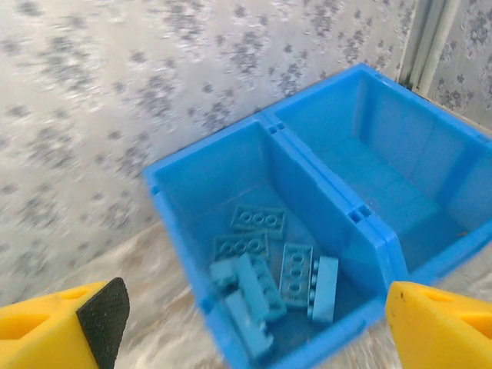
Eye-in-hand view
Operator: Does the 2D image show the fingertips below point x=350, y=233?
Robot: yes
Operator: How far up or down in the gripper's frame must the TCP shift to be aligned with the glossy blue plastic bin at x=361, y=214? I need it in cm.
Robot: down: 6.1
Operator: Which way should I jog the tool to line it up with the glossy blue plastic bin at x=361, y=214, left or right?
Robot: right
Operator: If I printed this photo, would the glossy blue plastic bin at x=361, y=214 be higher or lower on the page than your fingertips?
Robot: higher
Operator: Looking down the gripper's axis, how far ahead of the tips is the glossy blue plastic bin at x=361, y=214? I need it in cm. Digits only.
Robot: 15.2
